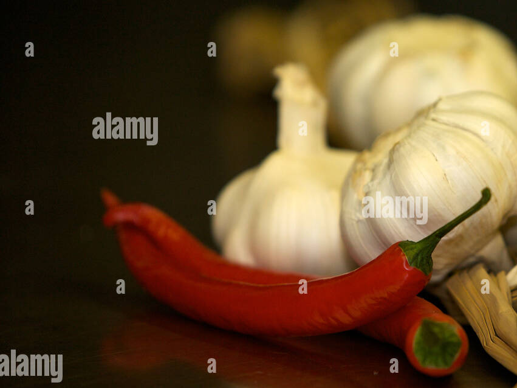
**Question:** More than 3.1 centimeters wide: is that true of the long red chili pepper at (x=289, y=299)? (Y/N)
**Answer:** N

